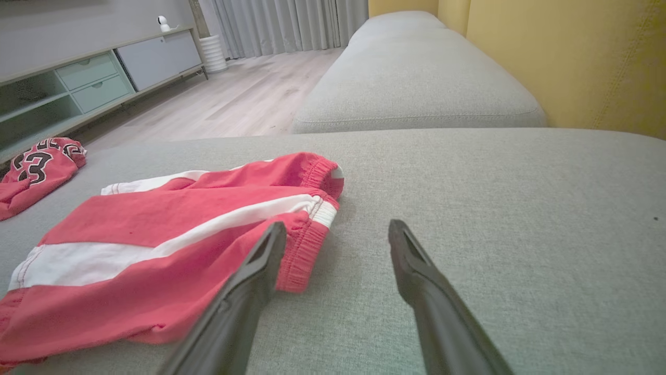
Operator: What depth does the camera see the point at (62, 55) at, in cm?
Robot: Approximately 174.4 cm.
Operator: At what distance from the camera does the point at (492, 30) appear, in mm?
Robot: Approximately 876 mm.
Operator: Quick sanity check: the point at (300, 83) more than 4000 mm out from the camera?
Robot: No.
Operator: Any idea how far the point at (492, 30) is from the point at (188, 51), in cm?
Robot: Approximately 271.0 cm.
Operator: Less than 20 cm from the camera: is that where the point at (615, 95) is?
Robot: No.
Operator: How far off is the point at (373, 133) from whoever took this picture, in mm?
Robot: Approximately 402 mm.
